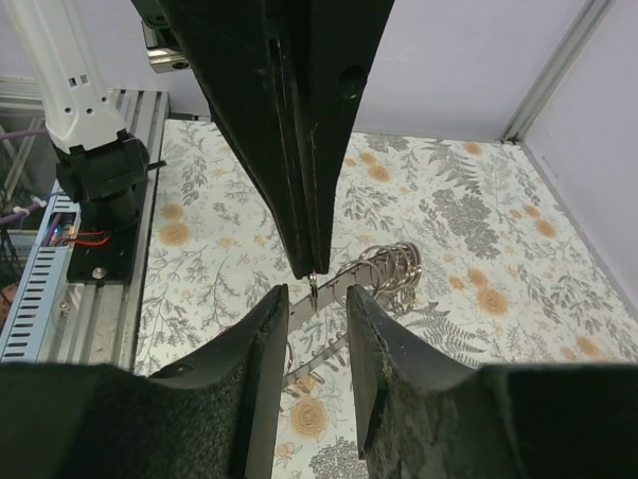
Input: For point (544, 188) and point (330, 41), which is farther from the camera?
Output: Point (544, 188) is further.
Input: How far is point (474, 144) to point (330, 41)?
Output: 816 millimetres or so.
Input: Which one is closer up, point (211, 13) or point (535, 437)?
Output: Going with point (535, 437).
